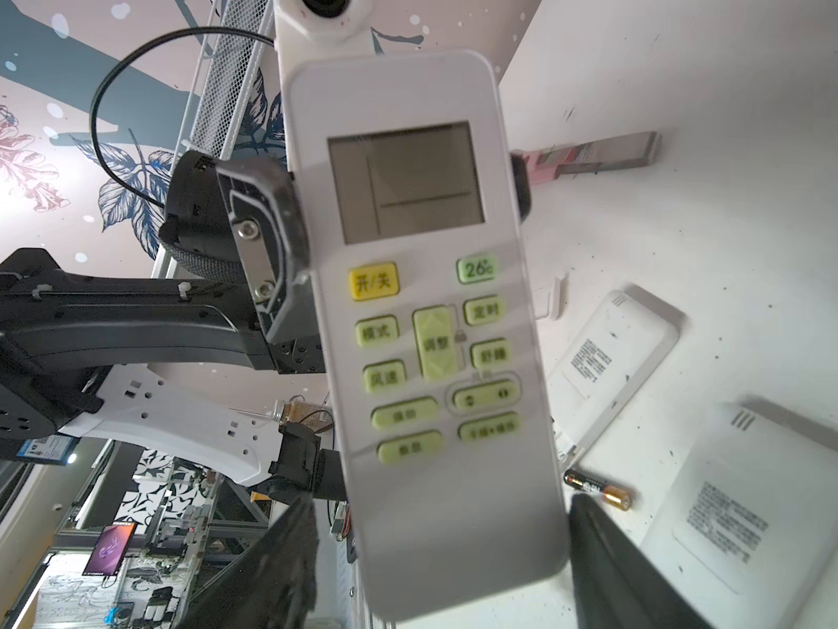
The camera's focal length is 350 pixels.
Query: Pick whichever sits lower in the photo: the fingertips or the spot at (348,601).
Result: the spot at (348,601)
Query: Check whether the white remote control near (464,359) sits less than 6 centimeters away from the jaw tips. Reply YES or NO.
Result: YES
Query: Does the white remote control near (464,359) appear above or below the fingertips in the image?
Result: above
